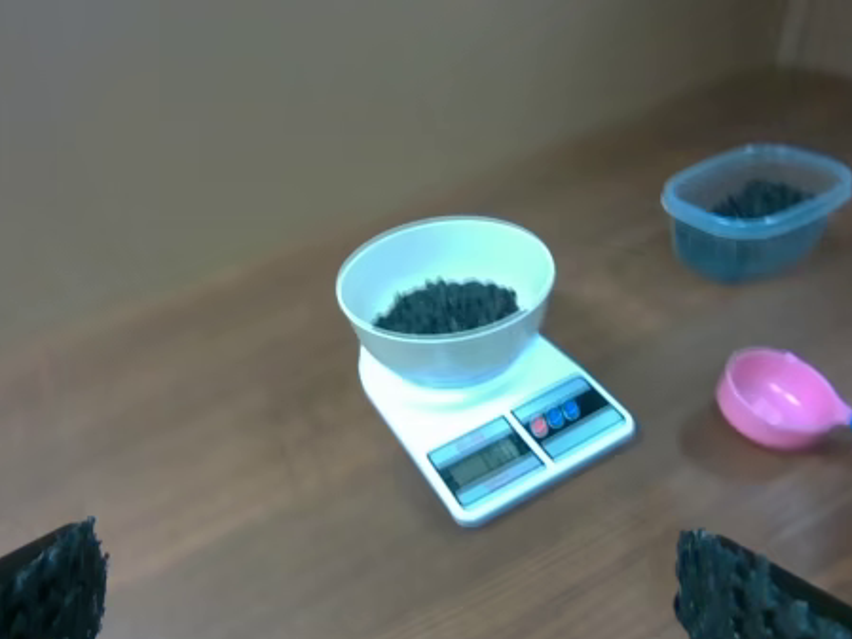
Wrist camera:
**Question:** The scale at <501, 435>: nearer than 10 centimeters to the end effector's fingertips?
**Answer:** No.

**Question:** Determine if the end effector, advanced 20 centimeters along its pointing direction, would still be short of the scoop at <784, 406>.
**Answer:** Yes.

**Question:** For the next grasp on the scoop at <784, 406>, shift left or shift right? Reply in plain English.
**Answer:** The side of the gripper that the scoop at <784, 406> is on is the right.

